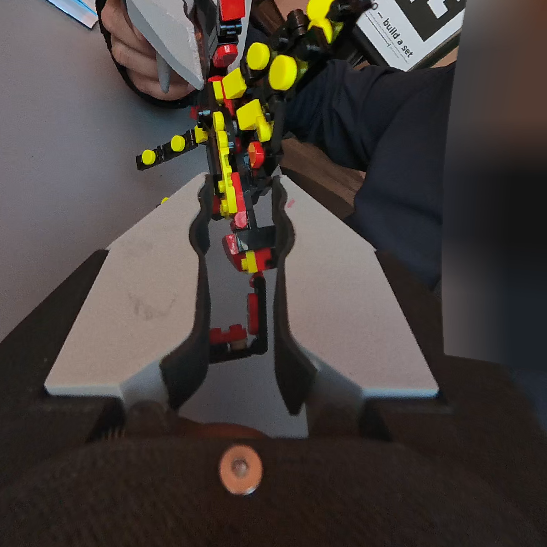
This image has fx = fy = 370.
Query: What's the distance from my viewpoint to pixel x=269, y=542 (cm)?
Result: Looks like 5.0 centimetres.
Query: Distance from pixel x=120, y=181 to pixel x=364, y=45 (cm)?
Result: The distance is about 62.8 centimetres.
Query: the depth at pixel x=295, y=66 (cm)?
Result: Roughly 10.0 centimetres from the viewpoint.
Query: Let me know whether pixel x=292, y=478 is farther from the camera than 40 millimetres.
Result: Yes
